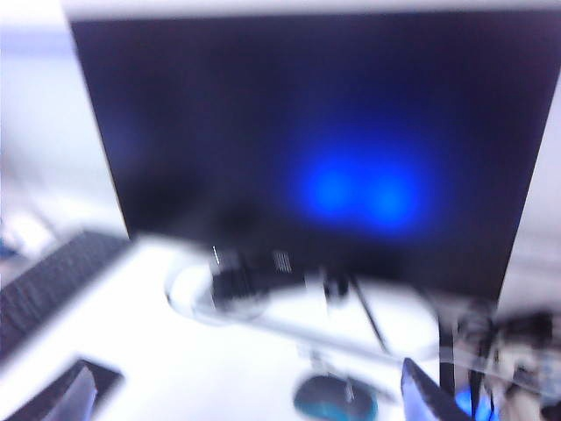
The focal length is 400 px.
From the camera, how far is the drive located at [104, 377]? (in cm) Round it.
53 centimeters

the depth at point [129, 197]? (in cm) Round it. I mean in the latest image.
62 centimeters

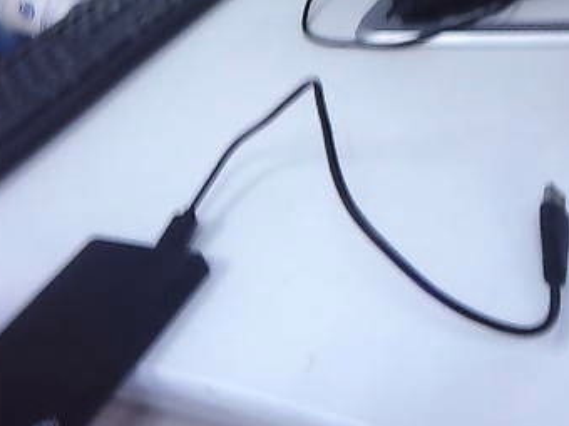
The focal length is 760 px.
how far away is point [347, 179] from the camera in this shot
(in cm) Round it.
43 centimeters

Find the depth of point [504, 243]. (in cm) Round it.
35 centimeters

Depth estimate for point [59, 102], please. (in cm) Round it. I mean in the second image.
59 centimeters

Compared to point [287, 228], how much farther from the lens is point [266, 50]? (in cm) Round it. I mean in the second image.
19 centimeters

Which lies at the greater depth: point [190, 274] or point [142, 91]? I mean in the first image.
point [190, 274]

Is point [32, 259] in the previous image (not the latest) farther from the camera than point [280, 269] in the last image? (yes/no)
yes

